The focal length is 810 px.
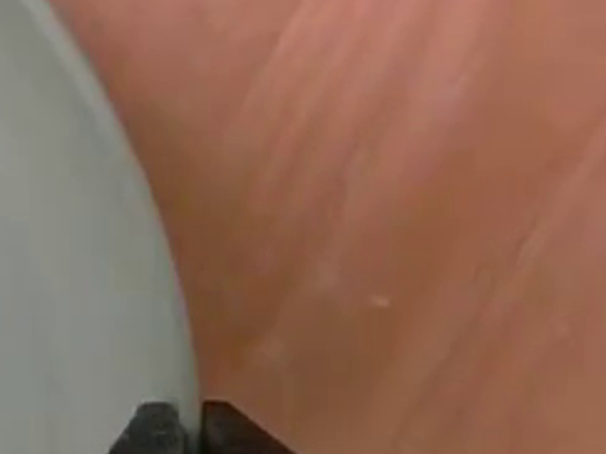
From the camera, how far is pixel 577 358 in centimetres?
13.3

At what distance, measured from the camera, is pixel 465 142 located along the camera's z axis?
0.128m

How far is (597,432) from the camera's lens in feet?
0.439

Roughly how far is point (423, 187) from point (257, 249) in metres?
0.026

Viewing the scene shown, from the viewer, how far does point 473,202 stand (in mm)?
129

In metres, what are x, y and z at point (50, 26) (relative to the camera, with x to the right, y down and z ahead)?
(-0.037, -0.030, 0.117)

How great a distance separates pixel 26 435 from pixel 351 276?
0.057m

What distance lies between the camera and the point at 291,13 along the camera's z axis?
0.124 metres

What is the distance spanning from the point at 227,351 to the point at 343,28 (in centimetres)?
5.1

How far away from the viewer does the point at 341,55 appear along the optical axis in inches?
4.94

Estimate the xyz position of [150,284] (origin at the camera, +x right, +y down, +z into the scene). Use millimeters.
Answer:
(-23, 8, 118)

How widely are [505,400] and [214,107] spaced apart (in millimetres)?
63

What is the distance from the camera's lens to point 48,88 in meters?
0.115

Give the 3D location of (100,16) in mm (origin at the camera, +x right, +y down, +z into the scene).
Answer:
(-30, -32, 121)

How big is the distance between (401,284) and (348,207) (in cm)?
1.4

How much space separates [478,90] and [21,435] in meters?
0.087

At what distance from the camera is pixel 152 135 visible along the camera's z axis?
0.123 meters

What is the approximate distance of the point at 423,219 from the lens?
12.8 centimetres
